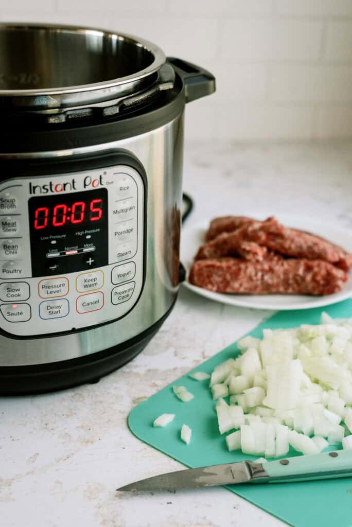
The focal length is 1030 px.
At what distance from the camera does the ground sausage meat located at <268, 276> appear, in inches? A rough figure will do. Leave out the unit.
47

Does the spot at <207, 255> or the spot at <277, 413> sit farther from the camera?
spot at <207, 255>

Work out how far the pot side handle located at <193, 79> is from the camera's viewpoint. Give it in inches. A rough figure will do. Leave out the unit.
41

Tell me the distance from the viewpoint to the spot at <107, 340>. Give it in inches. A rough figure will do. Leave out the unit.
39

